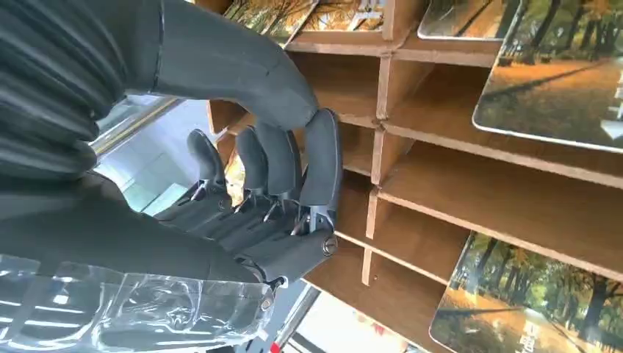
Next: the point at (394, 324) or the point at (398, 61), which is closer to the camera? the point at (398, 61)
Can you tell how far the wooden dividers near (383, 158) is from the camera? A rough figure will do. 13 centimetres
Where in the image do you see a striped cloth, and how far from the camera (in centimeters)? I can't spot any striped cloth.
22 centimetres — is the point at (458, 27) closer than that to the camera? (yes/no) yes
